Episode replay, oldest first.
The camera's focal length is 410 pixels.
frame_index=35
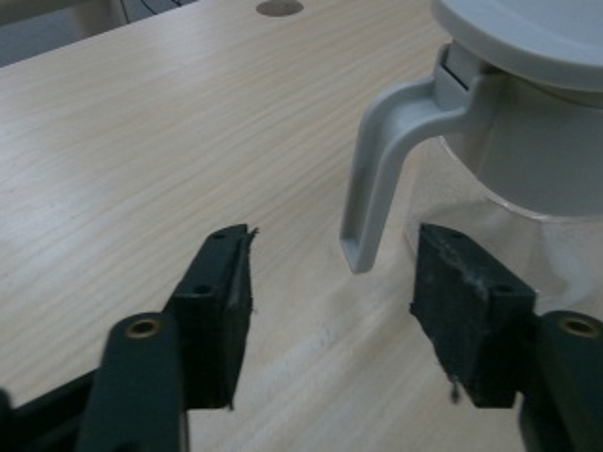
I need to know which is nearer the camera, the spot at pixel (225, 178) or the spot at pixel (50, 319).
The spot at pixel (50, 319)

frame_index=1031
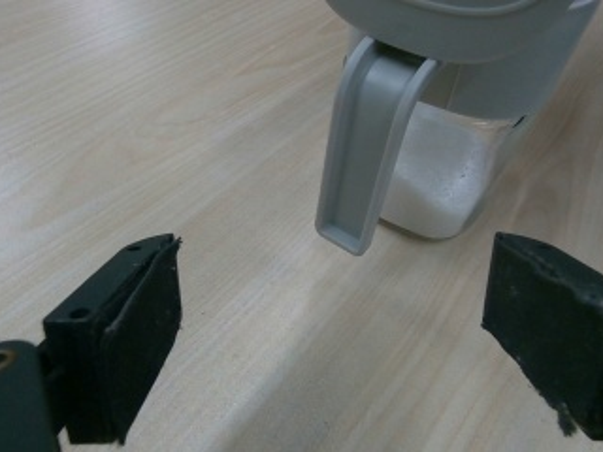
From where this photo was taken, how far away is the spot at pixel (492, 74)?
~12.2 centimeters

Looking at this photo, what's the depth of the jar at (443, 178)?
~16.3 centimeters

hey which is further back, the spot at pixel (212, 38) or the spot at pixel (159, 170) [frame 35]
The spot at pixel (212, 38)

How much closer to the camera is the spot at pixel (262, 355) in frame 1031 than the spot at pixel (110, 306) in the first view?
3.2 centimeters

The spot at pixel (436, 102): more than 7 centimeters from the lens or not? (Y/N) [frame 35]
Y

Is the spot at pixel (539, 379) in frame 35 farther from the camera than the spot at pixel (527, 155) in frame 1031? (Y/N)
N

